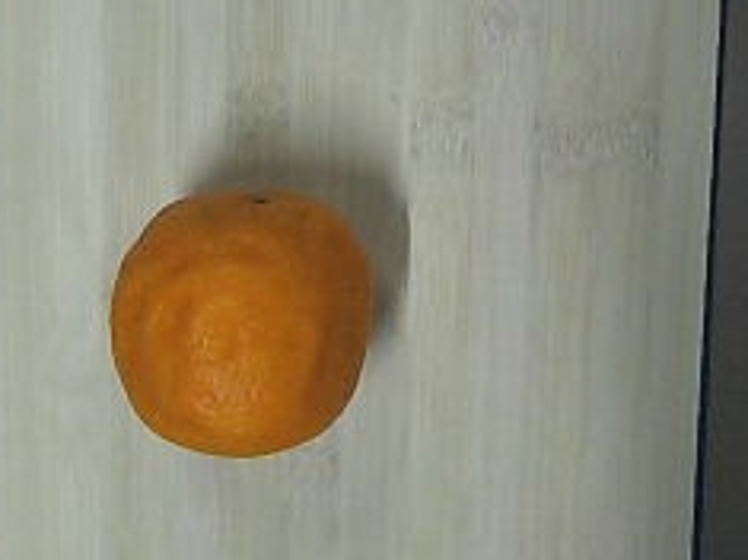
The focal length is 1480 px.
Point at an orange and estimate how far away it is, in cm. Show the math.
Position in the image: (246, 297)
Endpoints: (243, 192), (243, 456)
Size in pixels = 456 - 192 = 264 px
Real size: about 7.4 cm
Distance from the camera = focal length * real size / size in pixels = 1480 * 7.4 / 264 = 41.5 cm
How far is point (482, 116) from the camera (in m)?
0.460
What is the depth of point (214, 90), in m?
0.460
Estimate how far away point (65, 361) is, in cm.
47.4
